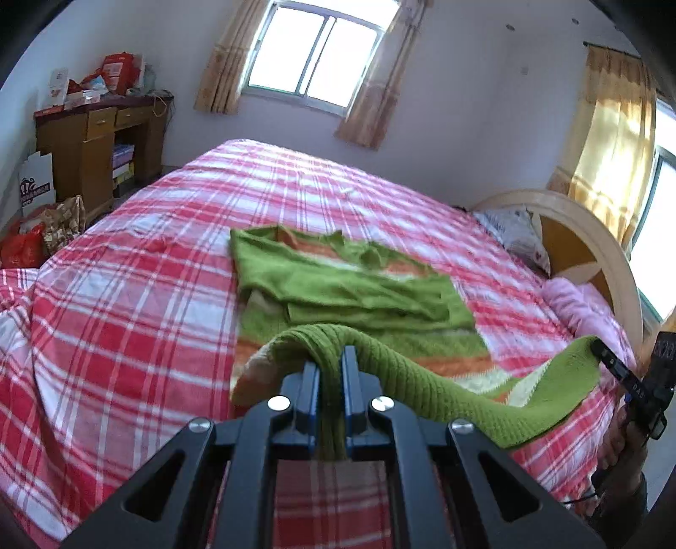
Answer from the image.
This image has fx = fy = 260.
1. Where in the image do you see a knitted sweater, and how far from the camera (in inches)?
column 351, row 292, 14.8 inches
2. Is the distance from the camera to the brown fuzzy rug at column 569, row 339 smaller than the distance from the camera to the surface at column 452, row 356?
I don't see a brown fuzzy rug.
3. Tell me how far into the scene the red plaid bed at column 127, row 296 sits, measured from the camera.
9.4 inches
